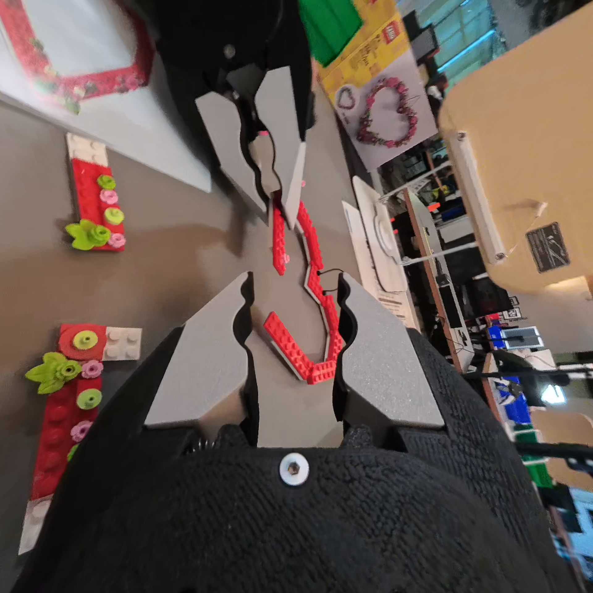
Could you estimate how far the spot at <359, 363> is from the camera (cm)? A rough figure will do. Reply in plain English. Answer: I'd say 8 cm.
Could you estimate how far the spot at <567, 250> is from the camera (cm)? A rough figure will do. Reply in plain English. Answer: I'd say 38 cm.
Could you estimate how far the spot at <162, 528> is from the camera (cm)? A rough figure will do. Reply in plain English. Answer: I'd say 4 cm.
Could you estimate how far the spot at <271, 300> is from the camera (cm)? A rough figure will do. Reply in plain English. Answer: I'd say 22 cm.
